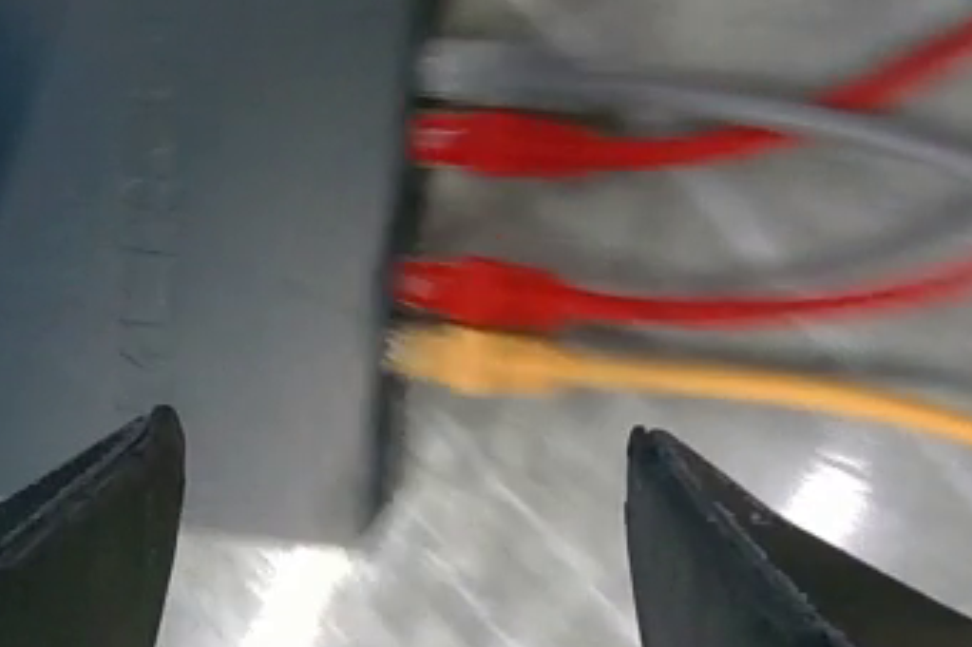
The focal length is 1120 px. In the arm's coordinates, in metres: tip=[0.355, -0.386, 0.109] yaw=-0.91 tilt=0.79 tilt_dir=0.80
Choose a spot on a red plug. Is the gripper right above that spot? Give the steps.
Red plug: at (497, 294)
Spot straight below the gripper: (472, 367)
Gap right in the image ~ 0.005 m
Gap up in the image ~ 0.014 m
Image right, in the arm's axes = (cos(yaw), sin(yaw)) = (cos(-0.91), sin(-0.91)) = (0.614, -0.790)
Image up, in the arm's axes = (-sin(yaw), cos(yaw)) = (0.790, 0.614)
Move = gap right * image right + gap up * image up = 0.005 * (0.614, -0.790) + 0.014 * (0.790, 0.614) = (0.014, 0.005) m
New position = tip + move = (0.355, -0.386) + (0.014, 0.005) = (0.369, -0.381) m
Distance to move = sqrt(0.014**2 + 0.005**2) = 0.015 m
Lined up (within 0.02 m)? 0.015 < 0.02, so yes
